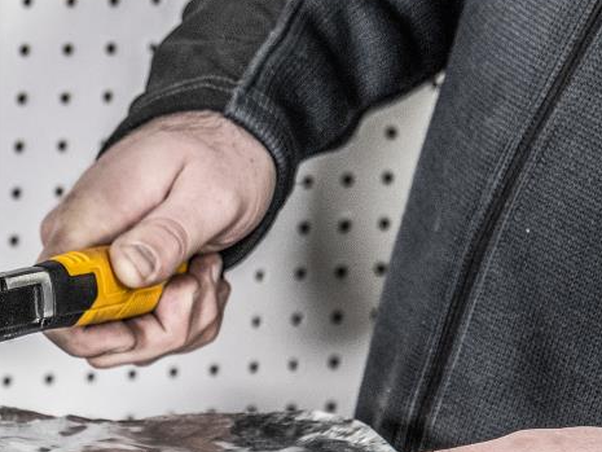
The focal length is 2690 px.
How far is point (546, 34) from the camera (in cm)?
145.3
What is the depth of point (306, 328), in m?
1.816
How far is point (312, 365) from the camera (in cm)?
182.4
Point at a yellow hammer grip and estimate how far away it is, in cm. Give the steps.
Pixel: (109, 286)
Opposite edges: (55, 255), (152, 310)
Size in the image = sqrt((152 - 55)^2 + (310 - 255)^2) = 112 px
Physical size ≈ 5.8 cm
Distance from the camera = focal length * physical size / size in the image = 2690 * 5.8 / 112 = 139.3 cm
